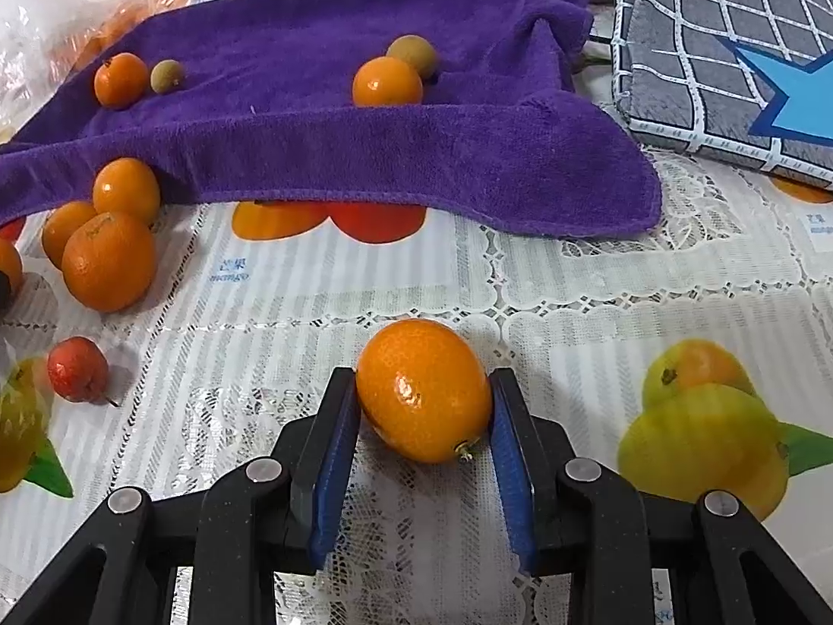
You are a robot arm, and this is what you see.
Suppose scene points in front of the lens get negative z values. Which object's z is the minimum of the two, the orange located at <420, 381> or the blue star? the blue star
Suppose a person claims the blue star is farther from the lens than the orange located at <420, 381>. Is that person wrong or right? right
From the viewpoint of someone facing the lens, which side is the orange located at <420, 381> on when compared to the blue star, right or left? right
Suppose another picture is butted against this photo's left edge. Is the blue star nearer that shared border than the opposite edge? no
